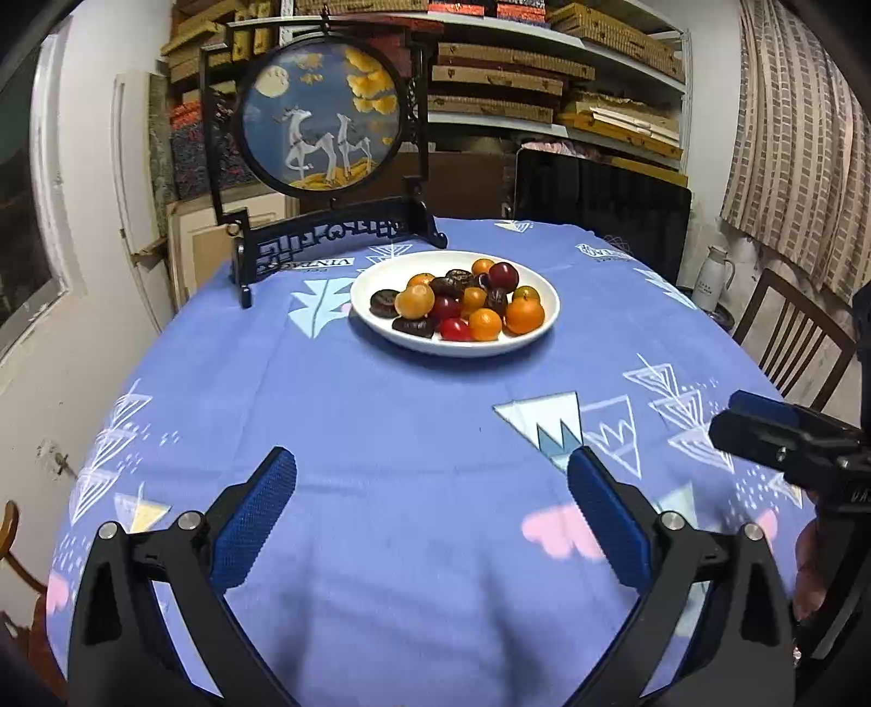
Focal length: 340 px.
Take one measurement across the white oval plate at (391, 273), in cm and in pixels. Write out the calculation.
Physical span ≈ 24.6 cm
Edge pixels: (351, 295), (558, 312)
Span in pixels = sqrt((558 - 351)^2 + (312 - 295)^2) = 208 px
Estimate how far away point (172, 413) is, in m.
0.261
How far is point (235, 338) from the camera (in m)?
0.375
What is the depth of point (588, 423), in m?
0.278
